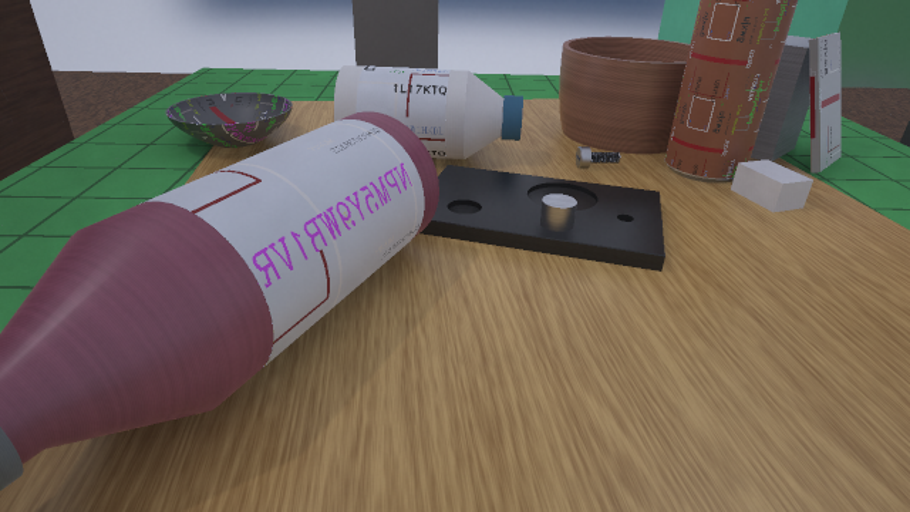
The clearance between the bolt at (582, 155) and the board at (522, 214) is 4.0cm.
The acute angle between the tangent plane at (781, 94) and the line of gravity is 0 deg.
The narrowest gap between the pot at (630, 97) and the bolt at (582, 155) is 2.8cm.
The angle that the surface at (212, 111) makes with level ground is 45 deg.
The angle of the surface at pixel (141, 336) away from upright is 29 deg.
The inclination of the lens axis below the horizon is 30 deg.
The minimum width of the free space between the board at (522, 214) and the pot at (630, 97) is 8.6cm.
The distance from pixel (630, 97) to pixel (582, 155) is 5.9cm.
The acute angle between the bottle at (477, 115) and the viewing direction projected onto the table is 86 deg.
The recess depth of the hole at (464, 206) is 0.3cm.
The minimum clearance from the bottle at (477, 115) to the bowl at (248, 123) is 4.5cm.
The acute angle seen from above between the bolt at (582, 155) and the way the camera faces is 86 deg.
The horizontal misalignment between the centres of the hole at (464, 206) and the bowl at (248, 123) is 21.4cm.
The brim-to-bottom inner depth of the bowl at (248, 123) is 1.9cm.
